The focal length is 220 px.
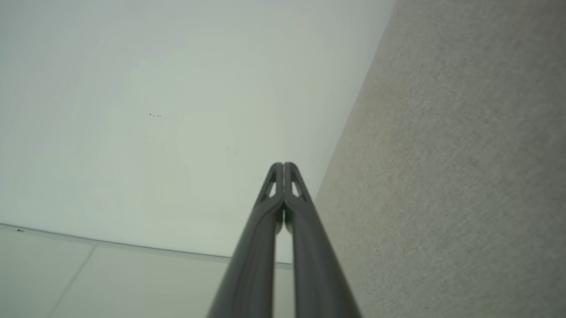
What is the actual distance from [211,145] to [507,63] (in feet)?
2.202

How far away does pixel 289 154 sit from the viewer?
0.715 m

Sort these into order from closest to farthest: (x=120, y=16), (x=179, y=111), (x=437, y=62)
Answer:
(x=437, y=62), (x=120, y=16), (x=179, y=111)

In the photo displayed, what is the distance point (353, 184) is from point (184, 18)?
1.701 feet

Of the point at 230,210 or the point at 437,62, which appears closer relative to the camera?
the point at 437,62

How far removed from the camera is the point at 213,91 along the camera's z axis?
1.954 feet

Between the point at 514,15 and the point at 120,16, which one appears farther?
the point at 120,16

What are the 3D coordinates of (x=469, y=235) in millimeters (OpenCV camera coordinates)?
(132, 56, 147)

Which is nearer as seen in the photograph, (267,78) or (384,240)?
(384,240)

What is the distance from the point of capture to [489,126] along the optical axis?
14.4 cm

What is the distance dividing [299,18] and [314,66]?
113 mm

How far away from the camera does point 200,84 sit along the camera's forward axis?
23.01 inches

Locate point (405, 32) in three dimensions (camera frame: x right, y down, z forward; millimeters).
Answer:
(153, -153, 263)

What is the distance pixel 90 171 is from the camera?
73.2 cm

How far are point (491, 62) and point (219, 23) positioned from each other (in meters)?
0.522

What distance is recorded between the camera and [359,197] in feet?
1.017

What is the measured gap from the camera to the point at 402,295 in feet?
0.653

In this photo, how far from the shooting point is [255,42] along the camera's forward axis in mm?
528

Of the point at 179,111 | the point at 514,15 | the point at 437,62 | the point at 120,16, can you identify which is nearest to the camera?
the point at 514,15

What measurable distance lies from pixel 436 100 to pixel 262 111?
19.10 inches

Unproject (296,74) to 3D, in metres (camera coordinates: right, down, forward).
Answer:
(0.039, -0.214, 0.568)

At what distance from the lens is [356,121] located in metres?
0.367

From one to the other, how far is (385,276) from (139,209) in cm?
86.5
